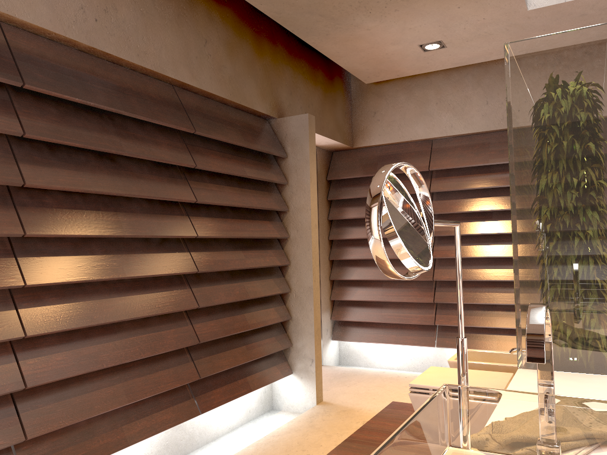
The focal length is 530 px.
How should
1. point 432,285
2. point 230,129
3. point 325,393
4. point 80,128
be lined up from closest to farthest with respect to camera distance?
point 80,128 → point 230,129 → point 325,393 → point 432,285

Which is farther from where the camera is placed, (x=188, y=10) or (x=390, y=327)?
(x=390, y=327)

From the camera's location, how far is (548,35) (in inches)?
74.1

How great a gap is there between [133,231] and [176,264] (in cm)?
34

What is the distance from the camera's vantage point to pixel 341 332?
493 centimetres

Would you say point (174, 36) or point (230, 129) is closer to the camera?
point (174, 36)

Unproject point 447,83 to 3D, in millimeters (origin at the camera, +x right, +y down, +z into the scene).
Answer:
(1246, -1246, 4537)

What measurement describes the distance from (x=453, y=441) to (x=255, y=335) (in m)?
2.53

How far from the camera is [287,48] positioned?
12.9ft

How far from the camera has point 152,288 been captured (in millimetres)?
2616

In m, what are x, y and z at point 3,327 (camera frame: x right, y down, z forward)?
(-1.09, 0.36, 1.90)

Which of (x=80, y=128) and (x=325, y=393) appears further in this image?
(x=325, y=393)

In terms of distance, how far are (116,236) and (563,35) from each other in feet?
6.45

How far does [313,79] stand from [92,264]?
2636mm

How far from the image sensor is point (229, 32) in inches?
130

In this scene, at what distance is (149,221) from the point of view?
8.46ft

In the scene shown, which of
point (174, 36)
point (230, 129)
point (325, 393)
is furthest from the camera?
point (325, 393)

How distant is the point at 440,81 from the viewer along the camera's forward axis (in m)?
4.57

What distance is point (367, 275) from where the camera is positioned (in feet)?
15.7

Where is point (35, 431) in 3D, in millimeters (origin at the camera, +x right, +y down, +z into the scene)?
(-1008, 769, 1979)

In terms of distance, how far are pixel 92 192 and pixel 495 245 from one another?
3.22 m

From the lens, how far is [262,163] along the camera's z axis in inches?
140

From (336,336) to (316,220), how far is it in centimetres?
166
